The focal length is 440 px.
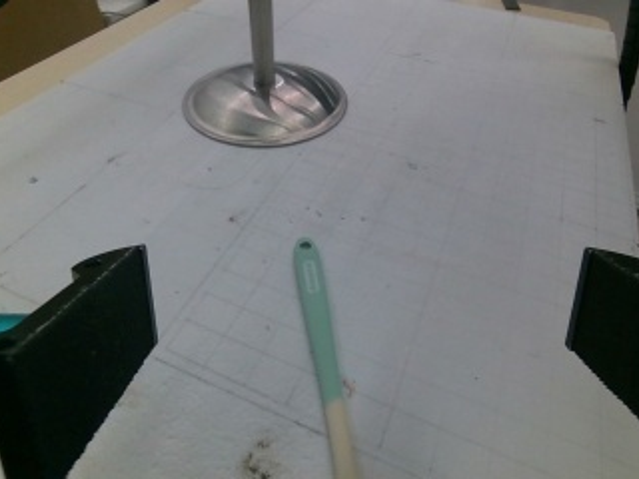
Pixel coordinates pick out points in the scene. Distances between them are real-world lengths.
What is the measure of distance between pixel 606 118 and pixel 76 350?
1.528ft

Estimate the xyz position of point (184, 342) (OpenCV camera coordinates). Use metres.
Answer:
(-0.072, 0.055, 0.231)

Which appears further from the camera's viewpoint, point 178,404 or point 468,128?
point 468,128

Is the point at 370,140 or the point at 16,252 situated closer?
the point at 16,252

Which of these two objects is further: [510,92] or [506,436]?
[510,92]

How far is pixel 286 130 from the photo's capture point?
1.186ft

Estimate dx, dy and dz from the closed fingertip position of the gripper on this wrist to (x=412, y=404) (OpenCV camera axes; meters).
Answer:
(0.036, 0.073, 0.099)

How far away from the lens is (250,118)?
370 mm

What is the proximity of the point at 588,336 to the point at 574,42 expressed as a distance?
55.2 cm

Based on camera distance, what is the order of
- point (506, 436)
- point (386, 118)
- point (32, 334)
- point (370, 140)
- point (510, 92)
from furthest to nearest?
point (510, 92) > point (386, 118) > point (370, 140) > point (506, 436) > point (32, 334)

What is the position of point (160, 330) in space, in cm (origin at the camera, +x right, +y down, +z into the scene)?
(-8.6, 4.9, 23.4)

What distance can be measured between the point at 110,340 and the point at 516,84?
46.2 cm

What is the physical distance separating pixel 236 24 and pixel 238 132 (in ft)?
0.745

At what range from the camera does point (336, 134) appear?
365 mm

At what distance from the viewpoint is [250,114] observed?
1.226ft

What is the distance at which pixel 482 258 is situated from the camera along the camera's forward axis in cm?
27.8

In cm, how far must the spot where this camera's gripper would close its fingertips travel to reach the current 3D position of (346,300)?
14.2

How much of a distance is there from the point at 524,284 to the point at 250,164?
210 mm

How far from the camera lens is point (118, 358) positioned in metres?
0.081

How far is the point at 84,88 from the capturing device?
40.3 cm

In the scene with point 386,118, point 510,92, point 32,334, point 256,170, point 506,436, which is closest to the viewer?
point 32,334

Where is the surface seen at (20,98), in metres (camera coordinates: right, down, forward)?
(-0.274, -0.129, 0.393)

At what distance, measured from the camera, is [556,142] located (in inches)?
14.47

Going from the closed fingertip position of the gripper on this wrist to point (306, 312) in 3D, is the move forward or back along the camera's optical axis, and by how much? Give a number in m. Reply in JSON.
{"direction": "forward", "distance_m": 0.127}

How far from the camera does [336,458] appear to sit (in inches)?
7.56

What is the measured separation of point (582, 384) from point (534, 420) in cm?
3.6

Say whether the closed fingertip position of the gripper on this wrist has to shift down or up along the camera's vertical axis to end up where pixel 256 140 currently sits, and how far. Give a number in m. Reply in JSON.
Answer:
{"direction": "up", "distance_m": 0.087}
